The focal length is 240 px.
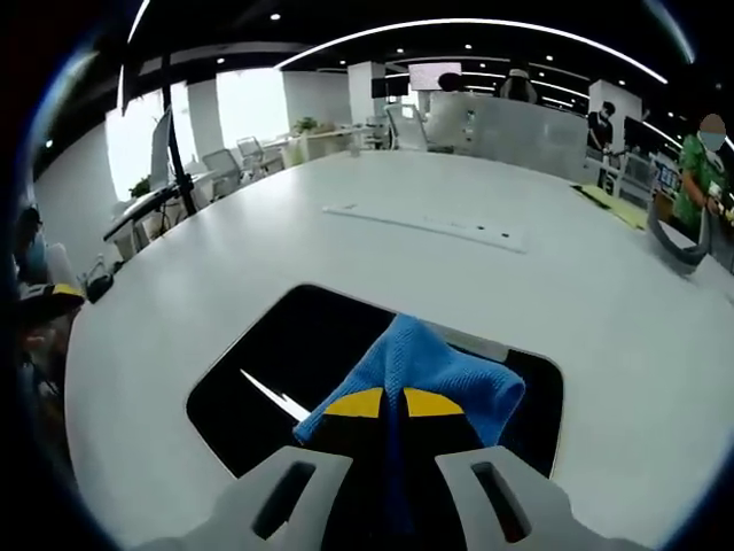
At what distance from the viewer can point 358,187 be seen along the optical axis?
0.449 meters

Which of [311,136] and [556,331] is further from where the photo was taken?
[311,136]

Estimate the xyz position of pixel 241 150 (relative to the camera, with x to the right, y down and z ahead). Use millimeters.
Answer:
(-2311, -2212, 3239)

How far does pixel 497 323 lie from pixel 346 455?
0.150 metres

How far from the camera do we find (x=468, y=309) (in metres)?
0.183

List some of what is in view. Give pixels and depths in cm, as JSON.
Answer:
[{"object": "long white strip", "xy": [430, 224], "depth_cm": 30.1}, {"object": "blue cloth", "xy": [430, 373], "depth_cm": 11.4}, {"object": "white bench", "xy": [379, 258], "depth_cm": 24.7}]

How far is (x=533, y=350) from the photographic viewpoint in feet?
0.467

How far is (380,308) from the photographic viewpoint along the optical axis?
18.2 cm

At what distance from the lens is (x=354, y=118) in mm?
5367

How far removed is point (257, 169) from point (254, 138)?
0.716 meters

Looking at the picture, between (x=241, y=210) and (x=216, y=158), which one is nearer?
(x=241, y=210)

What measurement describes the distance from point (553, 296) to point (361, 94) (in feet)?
22.123

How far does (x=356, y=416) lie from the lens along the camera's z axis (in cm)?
8.3

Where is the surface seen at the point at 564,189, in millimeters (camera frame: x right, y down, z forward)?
(495, -239, 466)

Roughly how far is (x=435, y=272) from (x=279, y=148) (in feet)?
15.479

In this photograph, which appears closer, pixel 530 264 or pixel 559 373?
pixel 559 373

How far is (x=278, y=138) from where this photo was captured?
4252 millimetres

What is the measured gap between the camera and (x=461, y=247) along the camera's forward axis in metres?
0.256
